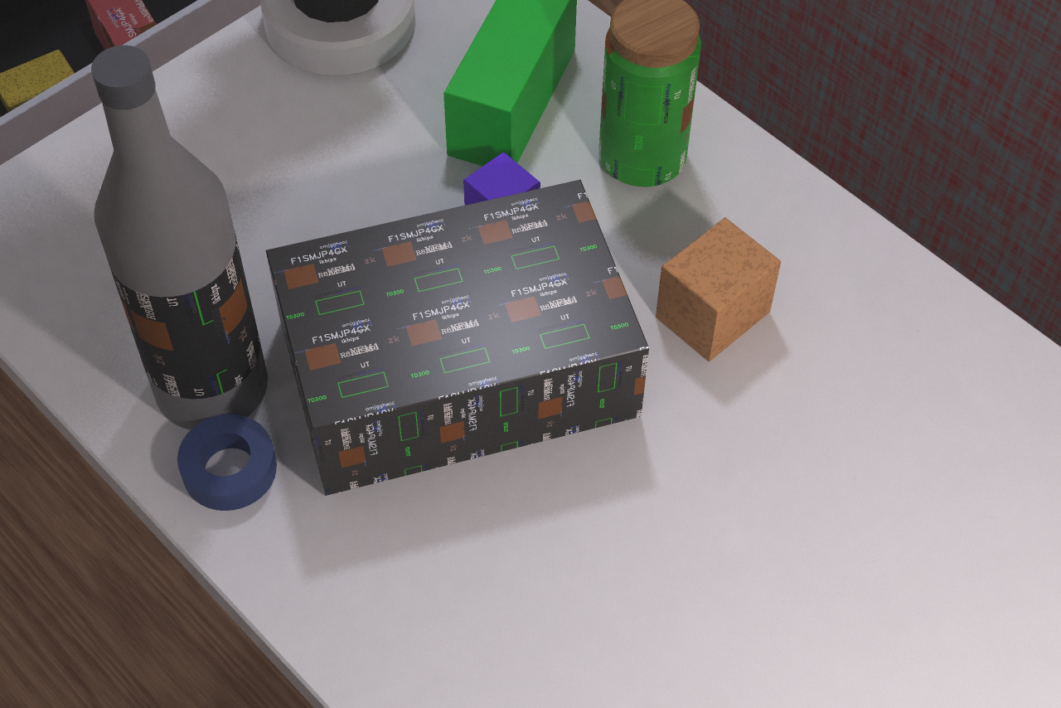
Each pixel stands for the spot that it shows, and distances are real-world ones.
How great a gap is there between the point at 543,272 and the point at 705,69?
2.759 ft

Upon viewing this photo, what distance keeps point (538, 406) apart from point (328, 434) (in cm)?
13.6

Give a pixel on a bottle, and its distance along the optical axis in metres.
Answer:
[173,255], 0.926 metres

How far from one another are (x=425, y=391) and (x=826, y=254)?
1.092 feet

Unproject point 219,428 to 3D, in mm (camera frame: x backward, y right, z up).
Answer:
(-1058, -201, -48)

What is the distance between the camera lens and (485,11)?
129.9 cm

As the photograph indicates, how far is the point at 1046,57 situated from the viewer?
4.709ft

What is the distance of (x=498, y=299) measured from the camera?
103.9cm

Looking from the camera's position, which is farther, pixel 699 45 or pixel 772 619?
pixel 699 45

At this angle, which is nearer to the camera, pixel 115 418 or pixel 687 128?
pixel 115 418

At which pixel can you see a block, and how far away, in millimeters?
(508, 78), 1165 millimeters

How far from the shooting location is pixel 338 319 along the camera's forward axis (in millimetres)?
1029

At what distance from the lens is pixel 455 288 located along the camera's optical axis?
104.3 centimetres

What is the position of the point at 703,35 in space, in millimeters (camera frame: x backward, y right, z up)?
(-1793, 189, 348)

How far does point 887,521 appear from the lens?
1044 mm

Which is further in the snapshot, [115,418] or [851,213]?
[851,213]

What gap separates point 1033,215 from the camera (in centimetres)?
156.7

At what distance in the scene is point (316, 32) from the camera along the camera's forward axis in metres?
1.236

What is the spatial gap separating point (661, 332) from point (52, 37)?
4.521ft
